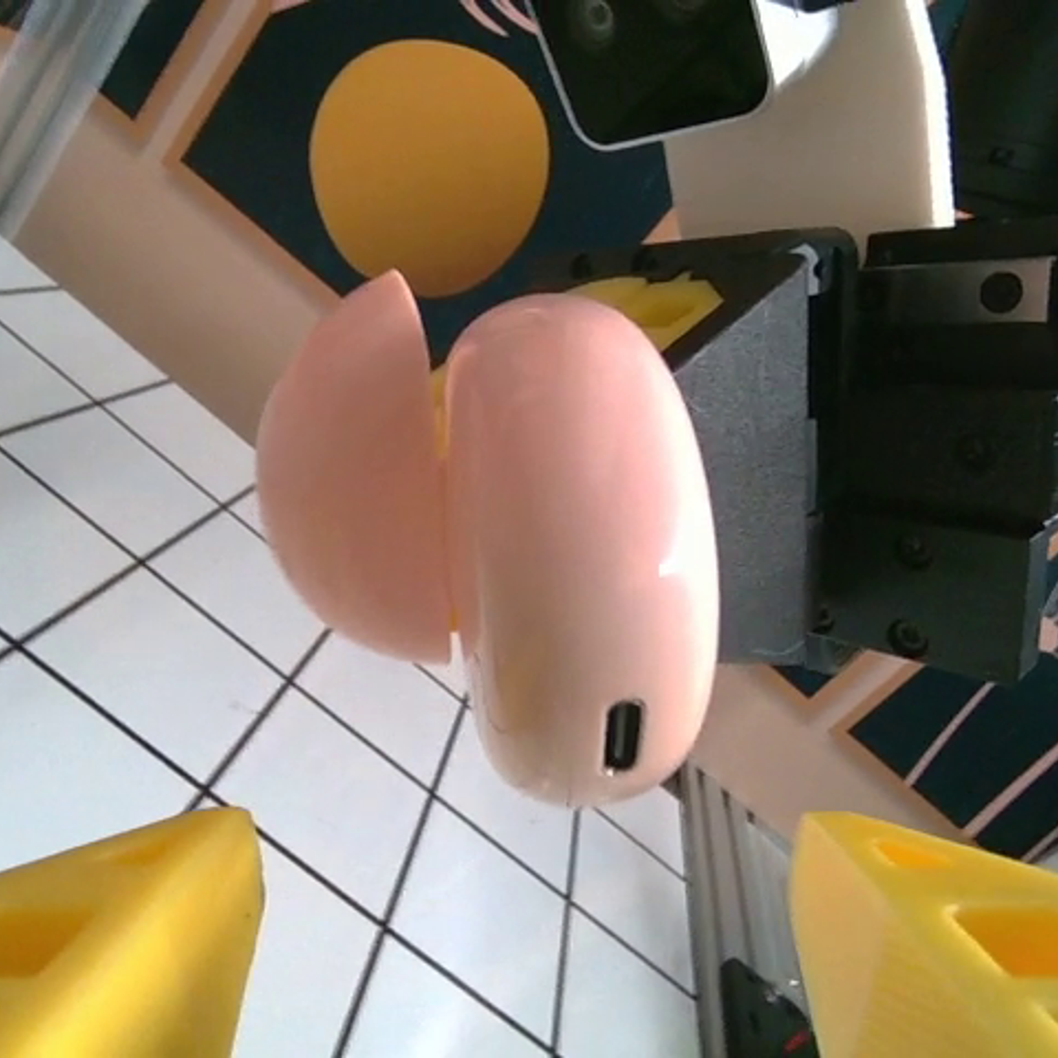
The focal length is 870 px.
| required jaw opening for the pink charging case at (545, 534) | 5.1 centimetres |
